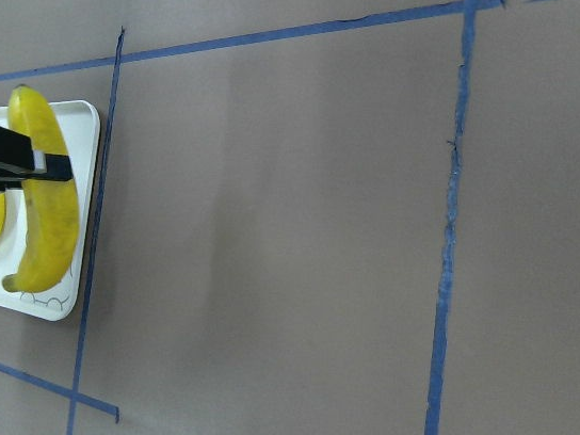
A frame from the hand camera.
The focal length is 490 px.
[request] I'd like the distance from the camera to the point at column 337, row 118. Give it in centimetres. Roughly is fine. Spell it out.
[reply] Forty-four centimetres
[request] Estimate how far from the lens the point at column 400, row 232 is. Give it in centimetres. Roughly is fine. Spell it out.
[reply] Forty centimetres
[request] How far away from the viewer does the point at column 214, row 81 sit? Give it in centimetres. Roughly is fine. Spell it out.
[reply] Fifty-one centimetres
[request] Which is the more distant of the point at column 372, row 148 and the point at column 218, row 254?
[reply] The point at column 218, row 254
